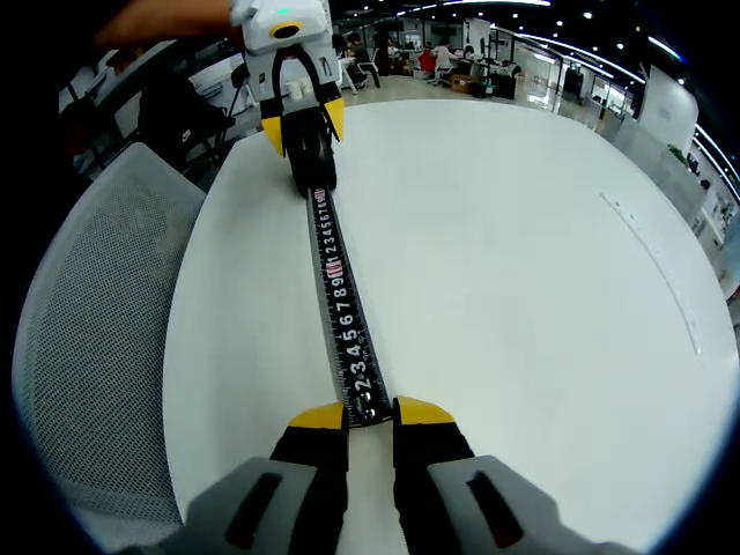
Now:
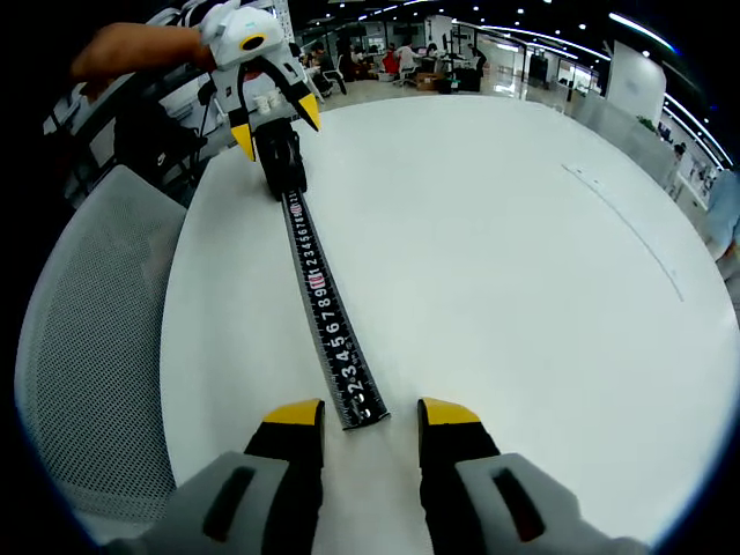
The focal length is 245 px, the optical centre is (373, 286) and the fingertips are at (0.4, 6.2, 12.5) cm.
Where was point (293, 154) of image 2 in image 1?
[323, 147]
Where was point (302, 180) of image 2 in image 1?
[331, 177]
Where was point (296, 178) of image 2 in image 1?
[325, 173]
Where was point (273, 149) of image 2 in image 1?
[301, 139]
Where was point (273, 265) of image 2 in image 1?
[290, 256]
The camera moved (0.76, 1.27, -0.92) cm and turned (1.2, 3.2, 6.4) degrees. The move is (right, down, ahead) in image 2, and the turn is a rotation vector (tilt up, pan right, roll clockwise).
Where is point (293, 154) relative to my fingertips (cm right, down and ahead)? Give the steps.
In image 1: (323, 147)
Lens distortion: too large to triangulate
Estimated depth ≈ 23.0 cm
Right of the camera ≈ -8.8 cm
Down from the camera ≈ -14.5 cm
Offset = (right, down, depth) − fingertips = (-8.8, -14.5, 23.0) − (0.4, 6.2, 12.5) = (-9.2, -20.7, 10.5) cm
Would closing now pinch that exact spot? no
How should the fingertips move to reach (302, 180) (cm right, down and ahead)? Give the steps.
In image 1: (331, 177)
Lens distortion: small
Without the rotation = (331, 177) rotated by (-1.2, -3.2, -6.4) degrees = (306, 188)
Parallax in y = 188 − 180 = 8 px, too small to triangulate
Estimated depth ≈ 25.1 cm
Right of the camera ≈ -8.1 cm
Down from the camera ≈ -12.0 cm
Offset = (right, down, depth) − fingertips = (-8.1, -12.0, 25.1) − (0.4, 6.2, 12.5) = (-8.5, -18.2, 12.6) cm
Would closing now pinch that exact spot? no
